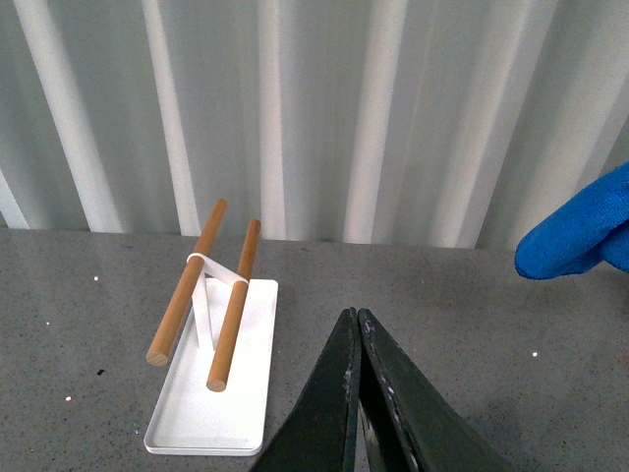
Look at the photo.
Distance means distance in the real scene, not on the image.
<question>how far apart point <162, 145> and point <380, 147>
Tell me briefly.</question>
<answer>The straight-line distance between point <162, 145> and point <380, 147> is 13.2 inches.</answer>
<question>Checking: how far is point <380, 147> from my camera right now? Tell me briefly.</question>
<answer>The range from the camera to point <380, 147> is 22.5 inches.</answer>
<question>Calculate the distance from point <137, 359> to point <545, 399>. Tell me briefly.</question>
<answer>The straight-line distance between point <137, 359> and point <545, 399> is 17.8 inches.</answer>
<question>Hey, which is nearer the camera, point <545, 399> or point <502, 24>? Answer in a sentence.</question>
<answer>In this photo, of point <545, 399> and point <502, 24>, the one closer to the camera is point <545, 399>.</answer>
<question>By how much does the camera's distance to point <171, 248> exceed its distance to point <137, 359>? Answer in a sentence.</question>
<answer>Along the depth axis, point <171, 248> lies beyond point <137, 359> by 7.7 inches.</answer>
